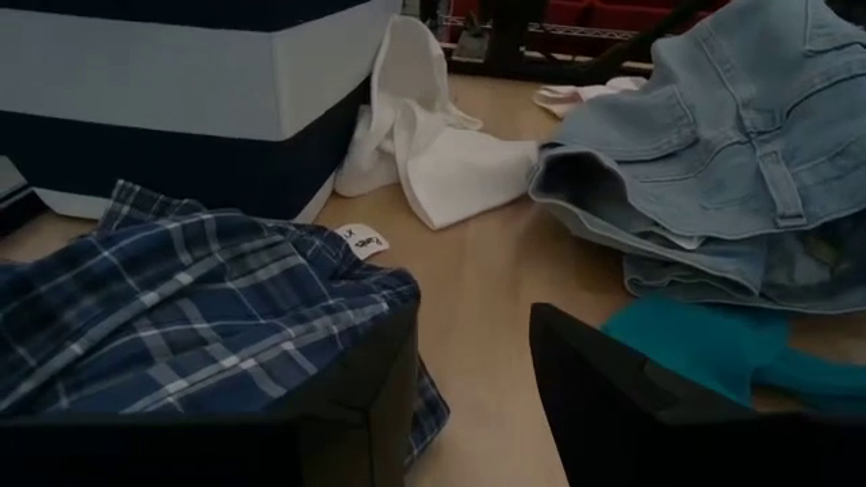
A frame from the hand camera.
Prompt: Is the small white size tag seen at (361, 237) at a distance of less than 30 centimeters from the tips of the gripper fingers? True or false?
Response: true

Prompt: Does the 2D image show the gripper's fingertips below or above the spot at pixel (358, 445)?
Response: above

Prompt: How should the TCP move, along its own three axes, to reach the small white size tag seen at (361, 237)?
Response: left 7 centimeters, down 5 centimeters, forward 22 centimeters

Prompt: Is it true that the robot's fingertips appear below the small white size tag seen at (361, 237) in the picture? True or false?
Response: true

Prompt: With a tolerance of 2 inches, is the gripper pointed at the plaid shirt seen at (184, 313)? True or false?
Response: false

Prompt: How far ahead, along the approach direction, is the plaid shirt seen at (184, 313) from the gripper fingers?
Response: 5 centimeters

